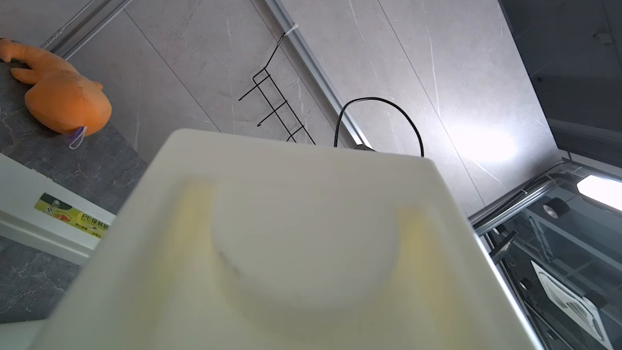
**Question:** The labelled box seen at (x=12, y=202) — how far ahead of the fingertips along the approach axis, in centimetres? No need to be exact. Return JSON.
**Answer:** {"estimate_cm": 21}

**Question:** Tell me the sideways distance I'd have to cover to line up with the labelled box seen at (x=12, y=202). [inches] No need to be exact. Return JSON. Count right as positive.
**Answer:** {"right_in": -15}

